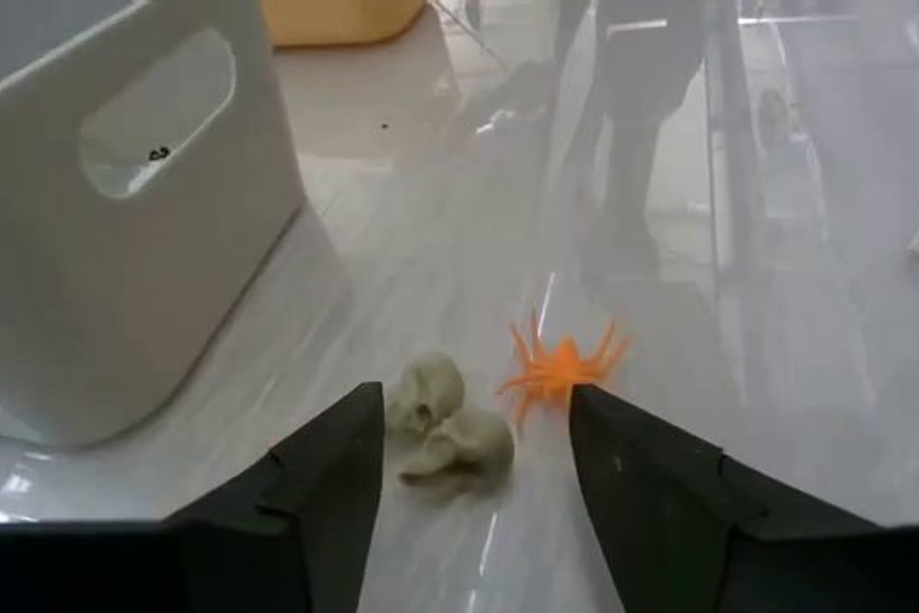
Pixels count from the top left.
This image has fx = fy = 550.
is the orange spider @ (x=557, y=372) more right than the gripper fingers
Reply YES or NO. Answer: YES.
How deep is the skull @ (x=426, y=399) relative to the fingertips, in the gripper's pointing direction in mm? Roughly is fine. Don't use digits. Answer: Ten millimetres.
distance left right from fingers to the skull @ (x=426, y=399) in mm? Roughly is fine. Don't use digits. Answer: Left by eleven millimetres.
